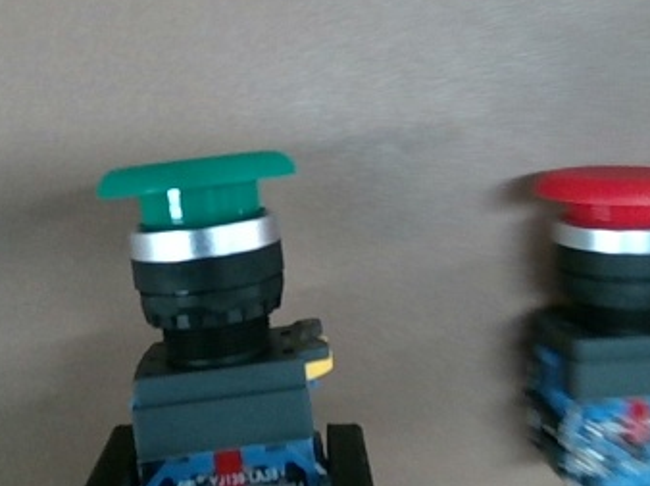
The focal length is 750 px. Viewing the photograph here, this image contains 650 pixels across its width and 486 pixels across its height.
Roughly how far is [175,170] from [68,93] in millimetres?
72

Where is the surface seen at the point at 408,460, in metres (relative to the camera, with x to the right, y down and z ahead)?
(0.022, 0.058, 0.206)

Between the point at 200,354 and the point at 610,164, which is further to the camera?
the point at 610,164

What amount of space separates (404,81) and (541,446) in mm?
101

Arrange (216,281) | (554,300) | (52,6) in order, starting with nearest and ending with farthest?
(216,281) < (52,6) < (554,300)

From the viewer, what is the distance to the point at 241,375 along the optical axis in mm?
134

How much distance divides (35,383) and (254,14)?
0.112 metres

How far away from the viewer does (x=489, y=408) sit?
20.6 cm

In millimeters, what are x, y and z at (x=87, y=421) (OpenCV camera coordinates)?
(-63, 47, 198)

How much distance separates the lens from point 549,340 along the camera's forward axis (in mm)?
190

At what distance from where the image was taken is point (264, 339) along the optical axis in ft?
0.466

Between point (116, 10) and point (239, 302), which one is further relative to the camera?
point (116, 10)

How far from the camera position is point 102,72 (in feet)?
0.607

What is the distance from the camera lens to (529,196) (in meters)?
0.199

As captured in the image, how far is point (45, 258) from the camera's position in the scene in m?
0.191

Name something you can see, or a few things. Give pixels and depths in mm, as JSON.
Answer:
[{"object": "red-capped button", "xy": [622, 323], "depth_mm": 181}, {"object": "green-capped button", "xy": [200, 364], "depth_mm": 136}]

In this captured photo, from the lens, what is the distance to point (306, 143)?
0.630ft
